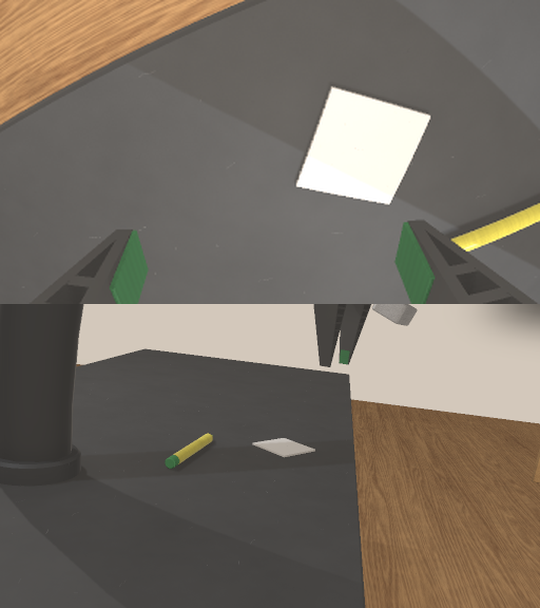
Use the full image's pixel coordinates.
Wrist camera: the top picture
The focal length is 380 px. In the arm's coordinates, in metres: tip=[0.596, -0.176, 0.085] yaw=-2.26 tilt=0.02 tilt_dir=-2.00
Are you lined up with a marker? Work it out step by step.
Marker: pixel (513, 222)
Spot straight below the gripper: (261, 93)
Gap right in the image ≈ 0.168 m
Gap up in the image ≈ -0.094 m
Image right, in the arm's axes = (cos(yaw), sin(yaw)) = (cos(-2.26), sin(-2.26)) = (-0.636, -0.772)
Image up, in the arm's axes = (-sin(yaw), cos(yaw)) = (0.772, -0.636)
Move = gap right × image right + gap up × image up = 0.168 × (-0.636, -0.772) + (-0.094) × (0.772, -0.636) = (-0.179, -0.070) m
Target = tip + move = (0.596, -0.176) + (-0.179, -0.070) = (0.417, -0.246) m
Length of the move = √((-0.179)² + (-0.070)²) = 0.192 m
Lined up (within 0.02 m)? 0.192 ≥ 0.02, so no
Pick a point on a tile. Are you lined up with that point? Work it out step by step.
Tile: pixel (361, 146)
Spot straight below the gripper: (261, 93)
Gap right in the image ≈ 0.051 m
Gap up in the image ≈ -0.030 m
Image right, in the arm's axes = (cos(yaw), sin(yaw)) = (cos(-2.26), sin(-2.26)) = (-0.636, -0.772)
Image up, in the arm's axes = (-sin(yaw), cos(yaw)) = (0.772, -0.636)
Move = gap right × image right + gap up × image up = 0.051 × (-0.636, -0.772) + (-0.030) × (0.772, -0.636) = (-0.056, -0.020) m
Target = tip + move = (0.596, -0.176) + (-0.056, -0.020) = (0.540, -0.196) m
Length of the move = √((-0.056)² + (-0.020)²) = 0.059 m
Lined up (within 0.02 m)? 0.059 ≥ 0.02, so no
